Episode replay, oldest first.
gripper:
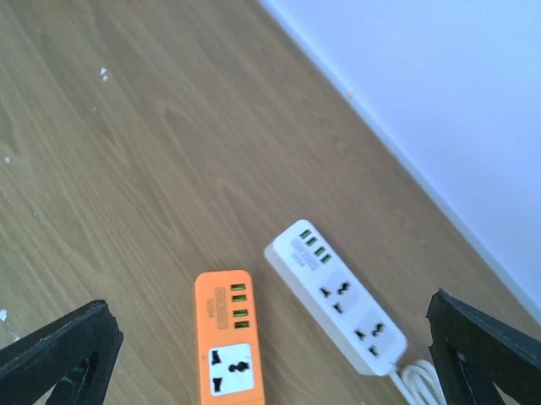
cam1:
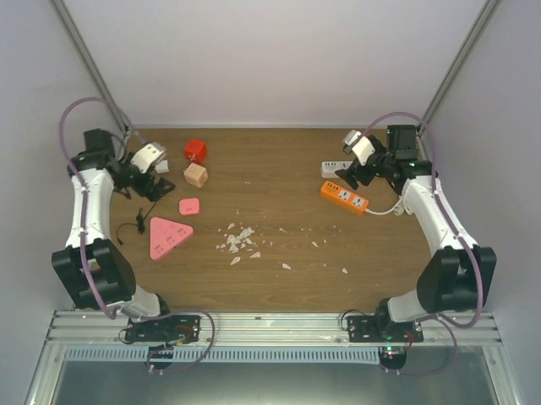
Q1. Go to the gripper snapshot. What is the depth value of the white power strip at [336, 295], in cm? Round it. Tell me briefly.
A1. It's roughly 31 cm from the lens.

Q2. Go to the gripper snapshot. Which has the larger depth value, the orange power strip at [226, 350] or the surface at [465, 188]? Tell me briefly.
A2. The surface at [465, 188], I'd say.

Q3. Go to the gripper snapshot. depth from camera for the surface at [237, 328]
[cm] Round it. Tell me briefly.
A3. Roughly 27 cm.

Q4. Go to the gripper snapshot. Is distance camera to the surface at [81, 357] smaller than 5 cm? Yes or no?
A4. No.

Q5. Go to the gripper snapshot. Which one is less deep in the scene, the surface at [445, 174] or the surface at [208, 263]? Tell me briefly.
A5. The surface at [208, 263] is closer to the camera.

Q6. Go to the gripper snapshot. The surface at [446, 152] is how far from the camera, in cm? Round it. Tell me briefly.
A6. 41 cm.

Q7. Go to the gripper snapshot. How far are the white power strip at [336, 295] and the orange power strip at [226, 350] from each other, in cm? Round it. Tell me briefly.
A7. ~11 cm

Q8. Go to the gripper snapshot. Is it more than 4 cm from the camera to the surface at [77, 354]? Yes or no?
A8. Yes.

